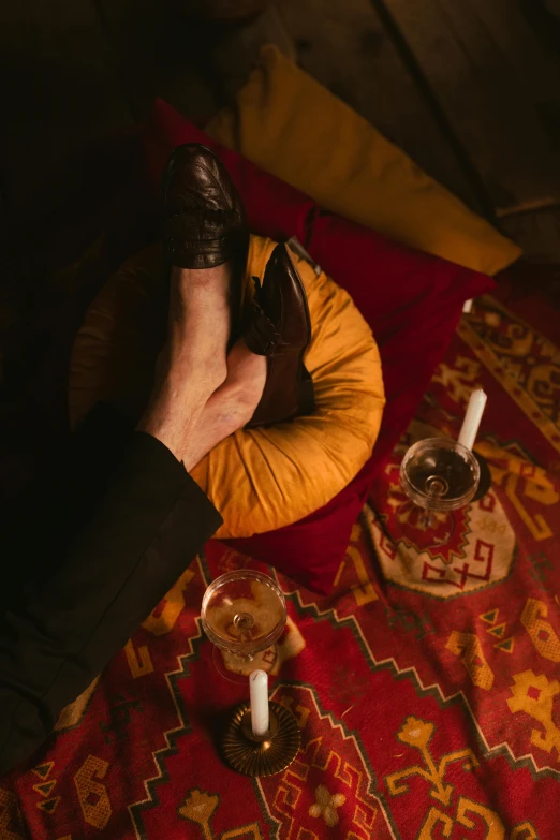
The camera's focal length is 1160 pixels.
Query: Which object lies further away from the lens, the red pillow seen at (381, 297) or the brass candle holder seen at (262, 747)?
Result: the red pillow
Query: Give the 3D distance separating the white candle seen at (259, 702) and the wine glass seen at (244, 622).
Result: 0.13 m
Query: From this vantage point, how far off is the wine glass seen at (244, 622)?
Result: 1.33 m
